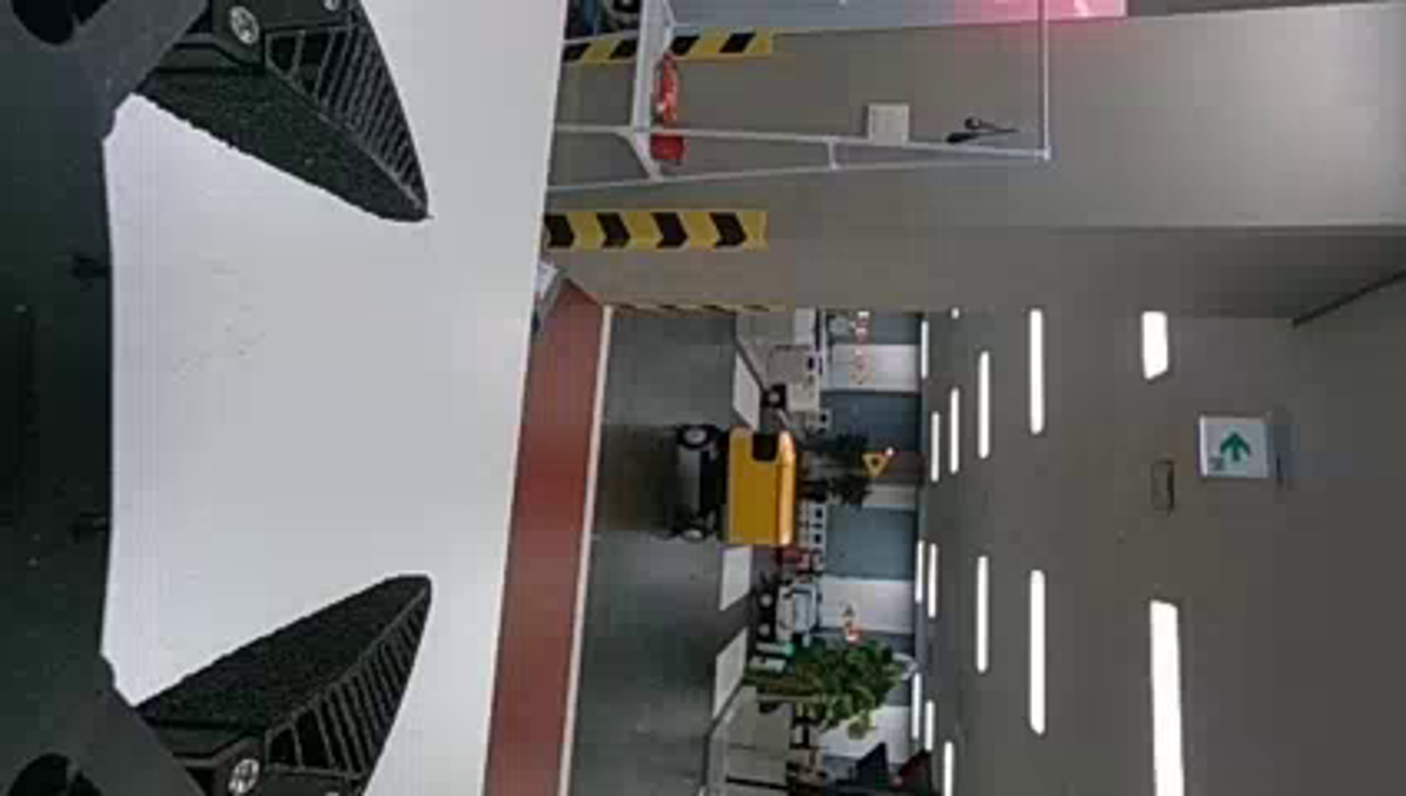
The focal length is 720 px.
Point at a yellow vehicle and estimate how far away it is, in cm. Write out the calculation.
Position in the image: (734, 462)
Endpoints: (732, 543), (739, 431)
Span in the image = √((739 − 732)² + (543 − 431)²) = 112 px
Physical span ≈ 71.7 cm
Depth = focal length × physical span / span in the image = 720 × 71.7 / 112 = 460.9 cm
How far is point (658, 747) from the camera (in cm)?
446.9
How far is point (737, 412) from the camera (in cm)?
729.4
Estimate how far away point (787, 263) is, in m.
2.449
